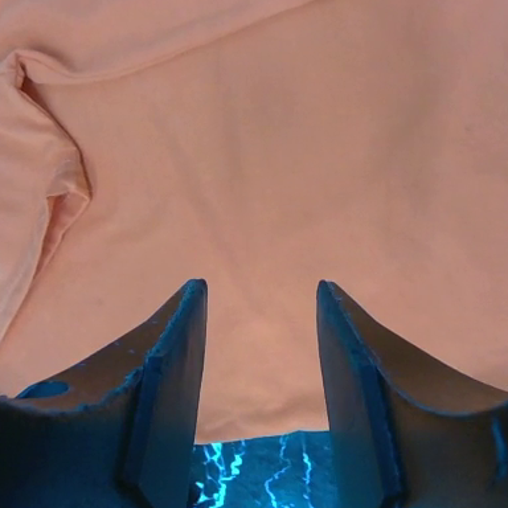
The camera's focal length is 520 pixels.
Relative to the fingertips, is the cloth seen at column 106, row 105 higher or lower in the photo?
Higher.

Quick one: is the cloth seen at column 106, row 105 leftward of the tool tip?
Yes.

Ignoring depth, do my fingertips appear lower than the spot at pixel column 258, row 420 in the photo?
No.

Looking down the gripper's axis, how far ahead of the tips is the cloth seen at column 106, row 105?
About 15 centimeters.

